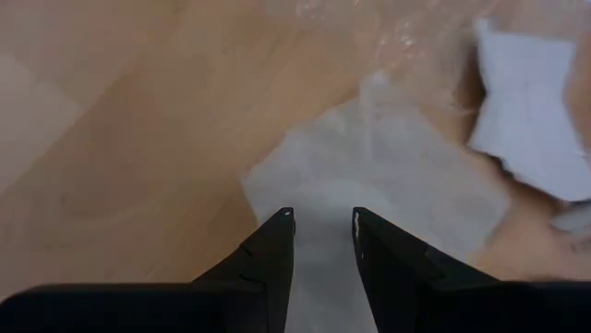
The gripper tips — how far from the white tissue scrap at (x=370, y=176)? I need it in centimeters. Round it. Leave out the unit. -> 3
